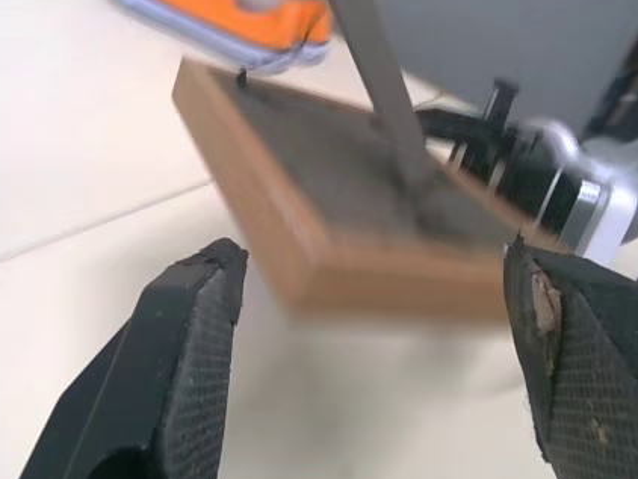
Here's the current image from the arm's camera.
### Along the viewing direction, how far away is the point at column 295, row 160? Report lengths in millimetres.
185 millimetres

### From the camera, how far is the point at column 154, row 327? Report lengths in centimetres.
7.2 centimetres

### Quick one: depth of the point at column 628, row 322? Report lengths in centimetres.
7.1 centimetres

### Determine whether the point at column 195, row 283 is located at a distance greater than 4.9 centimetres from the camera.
yes

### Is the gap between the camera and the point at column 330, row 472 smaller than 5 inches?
no

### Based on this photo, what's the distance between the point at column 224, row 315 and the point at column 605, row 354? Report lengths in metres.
0.053 metres

